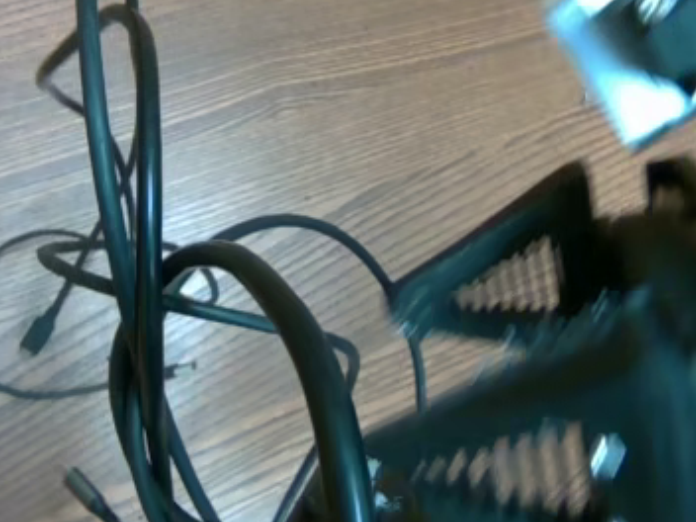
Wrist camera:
How far does the camera sit from the point at (x=46, y=18), in millimetres? A rough figure will do. Answer: 466
At what distance from the camera does the point at (x=180, y=20) appear, in millimetres? A rough figure will do. Answer: 500
Q: distance between the point at (x=548, y=430) and the point at (x=319, y=157), in millimetres? A rough figure will do. Answer: 408
Quick one: depth of the point at (x=194, y=348), in millimetres? A rough figure will do. Answer: 449
What is the depth value of the point at (x=548, y=430), in millimetres? A rough figure will do. Answer: 127
Range to the point at (x=216, y=341), in millimetres? A rough figure will do. Answer: 455
Distance from the point at (x=194, y=348) to the point at (x=180, y=20), in millimetres? A rough figure will do. Answer: 252
Work out how far the point at (x=319, y=157) is from the camera's viewpoint. [millimetres] A rough figure will do. Answer: 513
